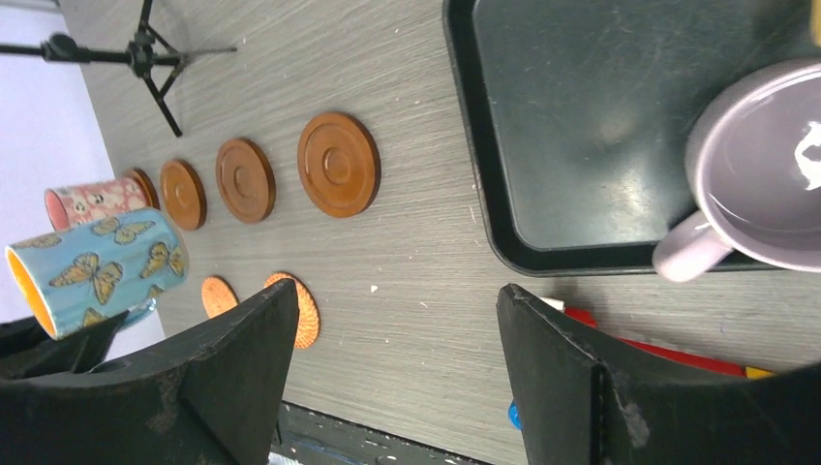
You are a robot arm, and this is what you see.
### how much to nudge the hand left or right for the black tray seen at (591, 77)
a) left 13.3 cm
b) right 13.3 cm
b

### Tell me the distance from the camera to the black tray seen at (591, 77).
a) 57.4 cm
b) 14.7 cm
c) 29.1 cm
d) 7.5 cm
c

